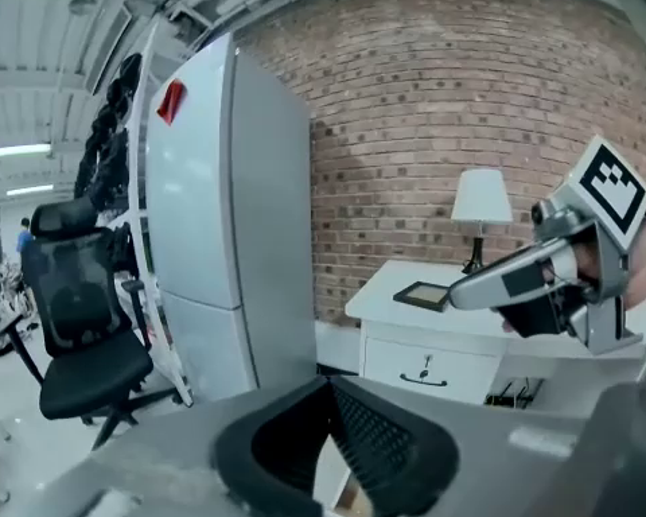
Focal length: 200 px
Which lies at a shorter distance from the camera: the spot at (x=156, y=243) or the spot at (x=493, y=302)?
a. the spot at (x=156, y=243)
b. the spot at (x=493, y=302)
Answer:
b.
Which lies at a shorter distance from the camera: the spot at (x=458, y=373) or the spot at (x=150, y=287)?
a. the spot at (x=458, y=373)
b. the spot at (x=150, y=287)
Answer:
a.
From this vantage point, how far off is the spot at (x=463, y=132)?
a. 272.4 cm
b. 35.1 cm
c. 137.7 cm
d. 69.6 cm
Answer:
d.
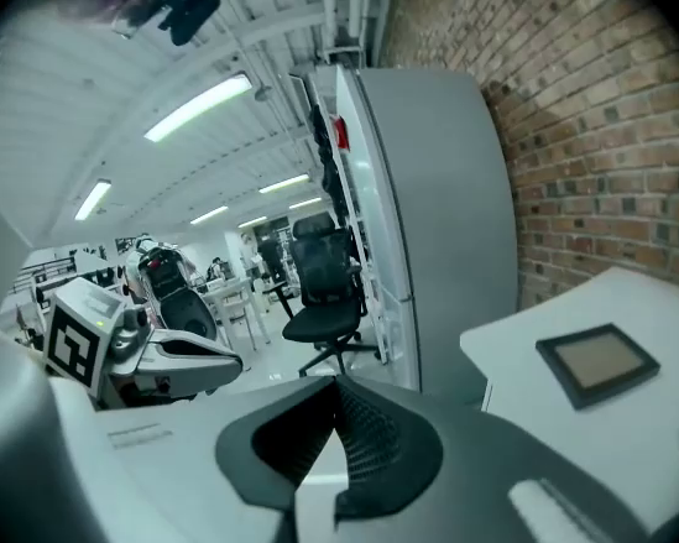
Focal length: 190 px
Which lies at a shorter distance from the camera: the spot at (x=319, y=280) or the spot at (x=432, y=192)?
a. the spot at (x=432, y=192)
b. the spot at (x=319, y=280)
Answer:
a.
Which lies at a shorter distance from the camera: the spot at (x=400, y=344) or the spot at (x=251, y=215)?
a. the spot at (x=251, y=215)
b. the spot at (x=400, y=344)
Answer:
b.
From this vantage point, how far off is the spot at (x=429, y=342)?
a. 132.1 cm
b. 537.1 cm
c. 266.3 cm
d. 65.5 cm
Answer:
d.
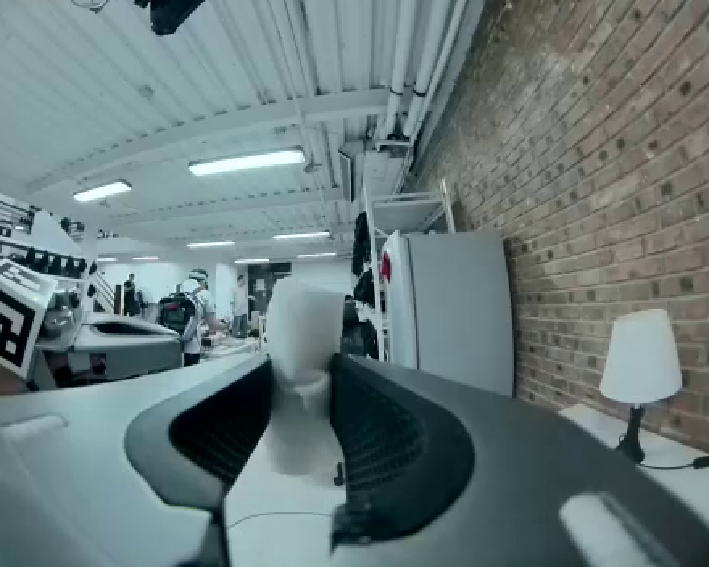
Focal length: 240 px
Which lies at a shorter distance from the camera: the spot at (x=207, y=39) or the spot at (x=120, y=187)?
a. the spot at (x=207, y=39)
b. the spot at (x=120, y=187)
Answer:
a.
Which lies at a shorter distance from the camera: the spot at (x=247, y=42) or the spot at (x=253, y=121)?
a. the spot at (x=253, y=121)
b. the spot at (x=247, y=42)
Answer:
b.
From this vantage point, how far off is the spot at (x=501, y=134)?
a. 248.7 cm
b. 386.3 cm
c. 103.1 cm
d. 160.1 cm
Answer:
c.
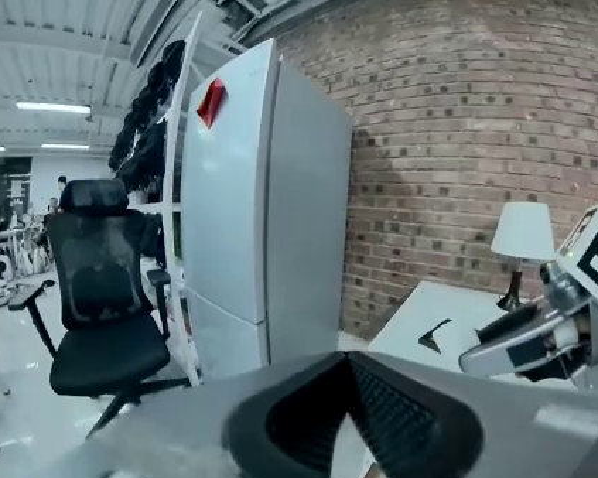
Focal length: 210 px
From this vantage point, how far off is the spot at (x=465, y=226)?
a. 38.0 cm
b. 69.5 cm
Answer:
b.
